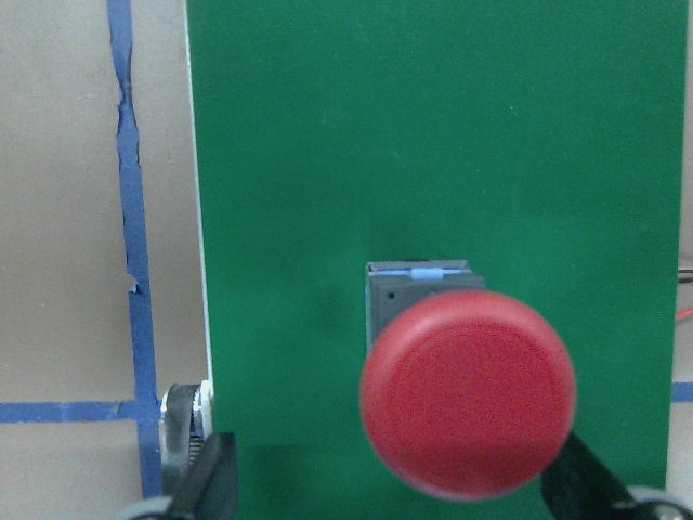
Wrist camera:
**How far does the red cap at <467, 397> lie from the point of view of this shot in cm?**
Approx. 10.0cm

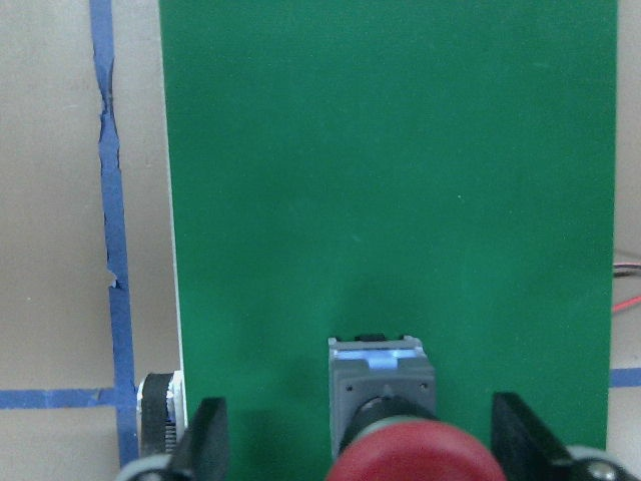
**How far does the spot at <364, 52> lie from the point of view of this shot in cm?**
Approx. 15.2cm

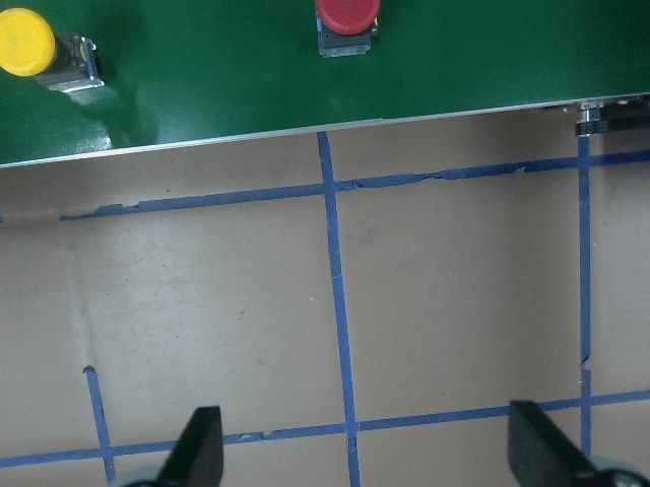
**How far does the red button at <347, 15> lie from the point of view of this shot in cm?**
Approx. 30.9cm

